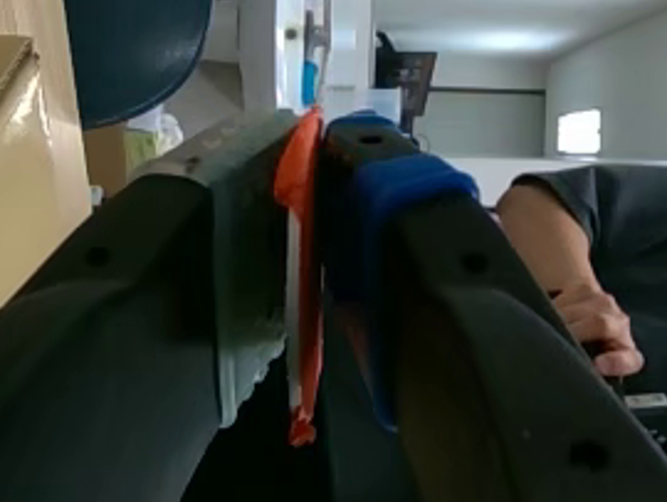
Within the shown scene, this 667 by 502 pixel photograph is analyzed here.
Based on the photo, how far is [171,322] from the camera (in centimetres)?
9.0

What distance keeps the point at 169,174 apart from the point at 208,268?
0.011 m

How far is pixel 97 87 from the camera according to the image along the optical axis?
59.8 centimetres

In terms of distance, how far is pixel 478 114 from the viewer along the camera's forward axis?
3.082 m

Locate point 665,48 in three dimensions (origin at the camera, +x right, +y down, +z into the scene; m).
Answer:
(0.967, -0.587, 2.710)

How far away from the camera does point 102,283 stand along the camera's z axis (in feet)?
0.272

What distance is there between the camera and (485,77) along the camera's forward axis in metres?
3.070

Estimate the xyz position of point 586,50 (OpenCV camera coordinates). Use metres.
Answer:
(0.831, -0.655, 3.077)

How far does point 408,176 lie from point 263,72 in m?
2.262

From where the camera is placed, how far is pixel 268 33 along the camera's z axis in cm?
229.7

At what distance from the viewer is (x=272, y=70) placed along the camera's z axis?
230.9 cm

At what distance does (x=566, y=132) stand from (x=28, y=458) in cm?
313.8

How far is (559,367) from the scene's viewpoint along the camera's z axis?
73 millimetres

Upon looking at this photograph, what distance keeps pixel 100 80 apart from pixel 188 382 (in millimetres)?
530

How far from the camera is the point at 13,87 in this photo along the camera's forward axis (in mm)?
191

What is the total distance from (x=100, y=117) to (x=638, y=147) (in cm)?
250.4

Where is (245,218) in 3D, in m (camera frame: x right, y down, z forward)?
(-0.009, -0.004, 0.104)
